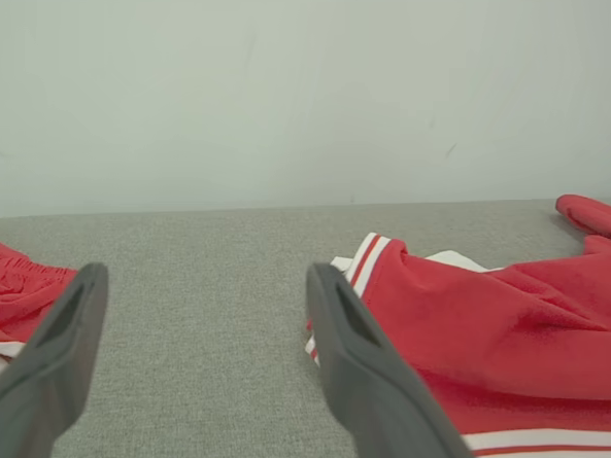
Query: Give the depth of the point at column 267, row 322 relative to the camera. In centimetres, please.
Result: 32.5
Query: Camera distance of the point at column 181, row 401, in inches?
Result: 10.4
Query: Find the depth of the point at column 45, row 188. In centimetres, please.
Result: 56.8
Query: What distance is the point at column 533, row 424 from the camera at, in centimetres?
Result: 27.1
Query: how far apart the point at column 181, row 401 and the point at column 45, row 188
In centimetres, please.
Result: 41.8
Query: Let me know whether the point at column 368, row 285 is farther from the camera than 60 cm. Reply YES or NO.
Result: NO.
